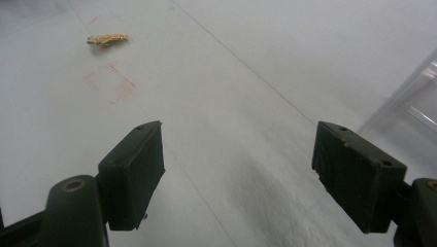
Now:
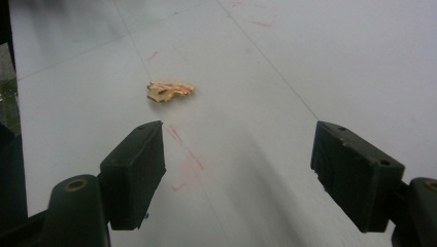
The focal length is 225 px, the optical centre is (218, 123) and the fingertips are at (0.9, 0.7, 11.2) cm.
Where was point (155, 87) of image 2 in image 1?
[94, 37]
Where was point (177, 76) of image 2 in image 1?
[113, 31]
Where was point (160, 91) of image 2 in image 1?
[98, 38]
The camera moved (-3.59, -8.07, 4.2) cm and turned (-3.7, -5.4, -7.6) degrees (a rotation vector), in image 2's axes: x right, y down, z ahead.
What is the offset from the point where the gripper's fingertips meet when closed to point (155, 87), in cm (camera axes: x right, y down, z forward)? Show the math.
Match in image 1: (94, 37)
Lens distortion: small
Corrected for the turn = (94, 37) rotated by (3.7, 5.4, 7.6) degrees = (130, 10)
Disparity in y = 10 - 87 = -77 px
Pixels from centre = 10 - 123 = -113 px
Depth = (focal length * move down - pixels from centre * move ahead) / disparity = (225 * (-8.07) - (-113) * 4.2) / (-77) = (-1815.75 - (-474.6)) / (-77) = -1341.15 / (-77) = 17.4 cm
Right of the camera = (x - centre x) * depth / focal length = (155 - 218) * 17.4 / 225 = -4.9 cm
Down from the camera = (y - centre y) * depth / focal length = (87 - 123) * 17.4 / 225 = -2.8 cm
From the fingertips = (right, down, depth) - fingertips = (-4.9, -2.8, 17.4) - (0.9, 0.7, 11.2) = (-5.8, -3.5, 6.2) cm
Is that point where the fingertips would close? no
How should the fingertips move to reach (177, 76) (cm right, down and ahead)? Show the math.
Match in image 1: (113, 31)
Lens distortion: small
Corrected for the turn = (113, 31) rotated by (3.7, 5.4, 7.6) degrees = (149, 6)
Disparity in y = 6 - 76 = -70 px
Pixels from centre = 6 - 123 = -117 px
Depth = (focal length * move down - pixels from centre * move ahead) / disparity = (225 * (-8.07) - (-117) * 4.2) / (-70) = (-1815.75 - (-491.4)) / (-70) = -1324.35 / (-70) = 18.9 cm
Right of the camera = (x - centre x) * depth / focal length = (177 - 218) * 18.9 / 225 = -3.4 cm
Down from the camera = (y - centre y) * depth / focal length = (76 - 123) * 18.9 / 225 = -3.9 cm
From the fingertips = (right, down, depth) - fingertips = (-3.4, -3.9, 18.9) - (0.9, 0.7, 11.2) = (-4.3, -4.6, 7.7) cm
Is that point where the fingertips would close? no
